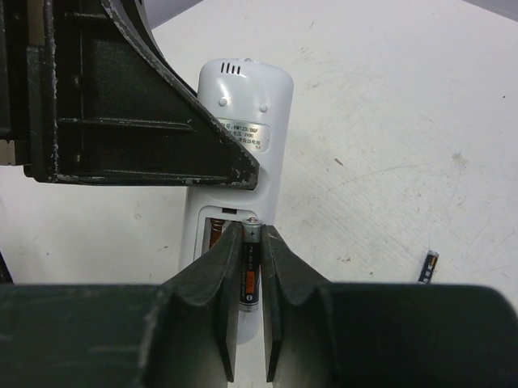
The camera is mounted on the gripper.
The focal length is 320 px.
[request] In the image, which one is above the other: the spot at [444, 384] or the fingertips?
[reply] The fingertips.
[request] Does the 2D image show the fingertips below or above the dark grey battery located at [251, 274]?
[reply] Above.
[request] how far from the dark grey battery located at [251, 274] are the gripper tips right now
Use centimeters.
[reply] Approx. 1.9 cm.
